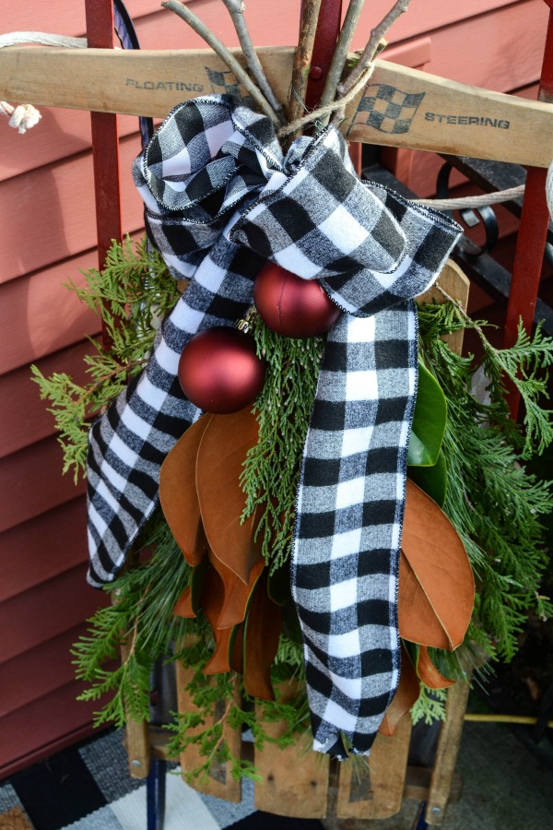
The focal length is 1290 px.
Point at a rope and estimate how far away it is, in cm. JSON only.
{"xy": [474, 200], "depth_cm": 116.6}
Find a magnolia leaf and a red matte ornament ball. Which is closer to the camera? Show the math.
Magnolia leaf: at (433, 576), depth: about 108.7 cm
Red matte ornament ball: at (221, 370), depth: about 97.3 cm
Compare the depths: 97.3 < 108.7
Closer to the camera: red matte ornament ball
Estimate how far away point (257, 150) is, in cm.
94.7
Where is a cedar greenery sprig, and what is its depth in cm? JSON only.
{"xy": [279, 435], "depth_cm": 104.5}
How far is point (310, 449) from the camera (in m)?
1.02
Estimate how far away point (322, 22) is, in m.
0.97
